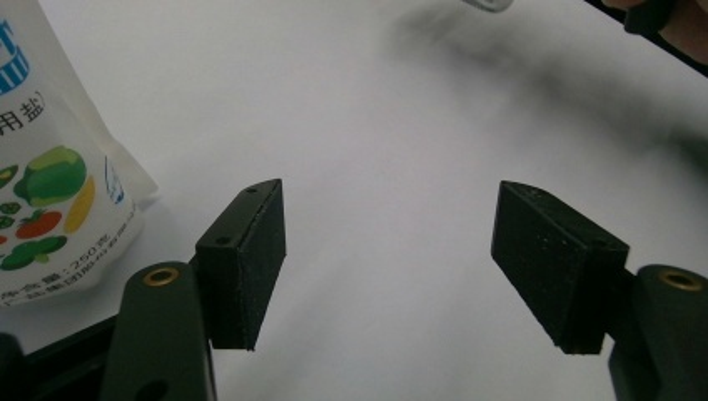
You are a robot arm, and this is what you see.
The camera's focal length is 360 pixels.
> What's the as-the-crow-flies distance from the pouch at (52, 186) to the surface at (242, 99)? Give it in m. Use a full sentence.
In the real scene, the pouch at (52, 186) and the surface at (242, 99) are separated by 0.132 m, point to point.
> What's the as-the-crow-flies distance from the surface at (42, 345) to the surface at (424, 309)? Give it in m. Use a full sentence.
In the real scene, the surface at (42, 345) and the surface at (424, 309) are separated by 0.157 m, point to point.
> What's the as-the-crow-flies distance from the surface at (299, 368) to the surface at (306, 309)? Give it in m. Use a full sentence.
In the real scene, the surface at (299, 368) and the surface at (306, 309) are separated by 0.025 m, point to point.
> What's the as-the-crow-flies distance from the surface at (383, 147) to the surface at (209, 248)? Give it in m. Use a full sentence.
In the real scene, the surface at (383, 147) and the surface at (209, 248) are separated by 0.166 m, point to point.
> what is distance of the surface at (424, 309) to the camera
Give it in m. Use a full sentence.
Along the camera's viewing axis, the surface at (424, 309) is 0.179 m out.
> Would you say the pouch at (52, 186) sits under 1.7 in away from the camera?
no
